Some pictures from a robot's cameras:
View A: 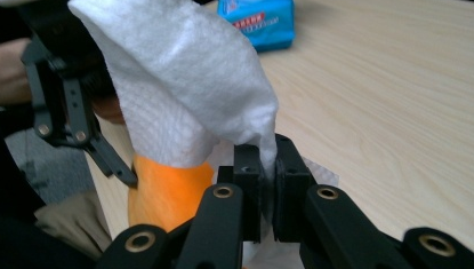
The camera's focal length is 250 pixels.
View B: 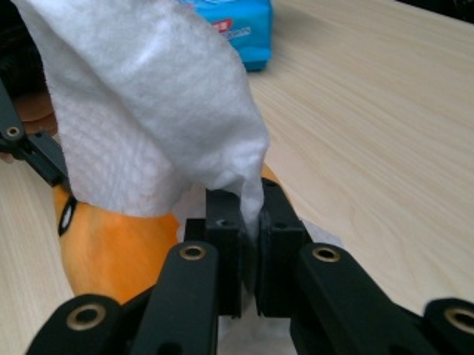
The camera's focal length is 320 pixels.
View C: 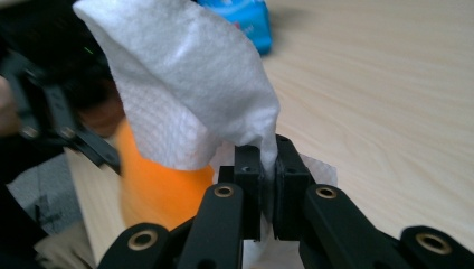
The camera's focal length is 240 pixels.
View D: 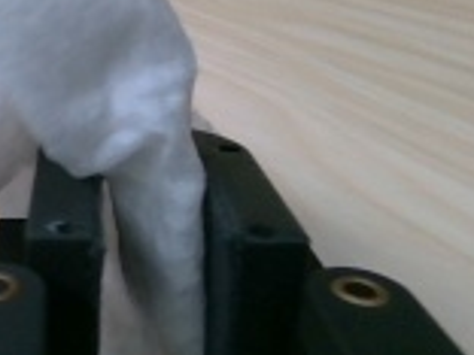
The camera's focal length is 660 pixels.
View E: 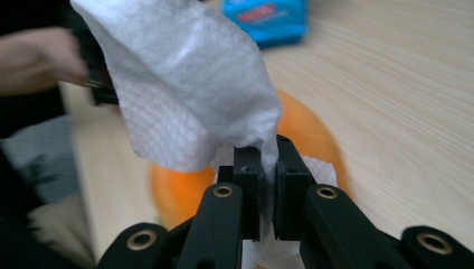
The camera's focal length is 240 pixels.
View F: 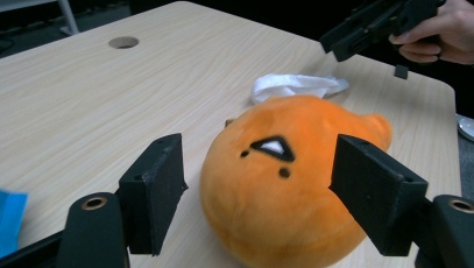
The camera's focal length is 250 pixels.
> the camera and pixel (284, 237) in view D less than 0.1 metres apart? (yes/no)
yes
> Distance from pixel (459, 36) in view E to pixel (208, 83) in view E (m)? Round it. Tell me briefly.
Looks like 0.37 metres.
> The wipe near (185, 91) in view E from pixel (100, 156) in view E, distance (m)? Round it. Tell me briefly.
Close to 0.24 metres.
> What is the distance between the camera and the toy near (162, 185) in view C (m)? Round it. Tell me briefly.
I'd estimate 0.12 metres.
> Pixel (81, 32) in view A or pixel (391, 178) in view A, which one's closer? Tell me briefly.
The nearer one is pixel (81, 32) in view A.
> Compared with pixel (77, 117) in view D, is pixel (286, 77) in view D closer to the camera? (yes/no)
no
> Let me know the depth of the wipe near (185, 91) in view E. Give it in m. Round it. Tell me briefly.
The wipe near (185, 91) in view E sits about 0.08 metres away.
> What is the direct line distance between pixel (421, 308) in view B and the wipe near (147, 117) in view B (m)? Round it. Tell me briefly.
Approximately 0.20 metres.
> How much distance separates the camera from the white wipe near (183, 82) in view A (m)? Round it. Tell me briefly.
About 0.08 metres.
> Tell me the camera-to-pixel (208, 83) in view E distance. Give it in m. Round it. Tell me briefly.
Roughly 0.08 metres from the viewpoint.
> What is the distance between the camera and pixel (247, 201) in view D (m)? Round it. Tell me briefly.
About 0.08 metres from the camera.
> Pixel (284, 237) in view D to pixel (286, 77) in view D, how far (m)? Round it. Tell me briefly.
They're about 0.13 metres apart.
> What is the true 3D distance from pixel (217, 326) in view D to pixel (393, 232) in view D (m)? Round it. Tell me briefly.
About 0.10 metres, straight-line.
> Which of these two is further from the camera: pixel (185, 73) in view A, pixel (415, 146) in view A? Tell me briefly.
I think pixel (415, 146) in view A.
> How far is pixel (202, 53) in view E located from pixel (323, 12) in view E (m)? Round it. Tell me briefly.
Roughly 0.40 metres in a straight line.
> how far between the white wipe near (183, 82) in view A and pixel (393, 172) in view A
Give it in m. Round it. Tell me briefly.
Close to 0.22 metres.
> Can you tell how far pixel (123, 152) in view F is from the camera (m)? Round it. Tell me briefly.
0.26 metres, roughly.
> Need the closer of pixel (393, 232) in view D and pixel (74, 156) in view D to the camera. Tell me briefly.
The closer one is pixel (74, 156) in view D.
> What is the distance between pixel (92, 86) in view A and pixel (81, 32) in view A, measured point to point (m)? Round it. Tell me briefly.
0.04 metres or so.
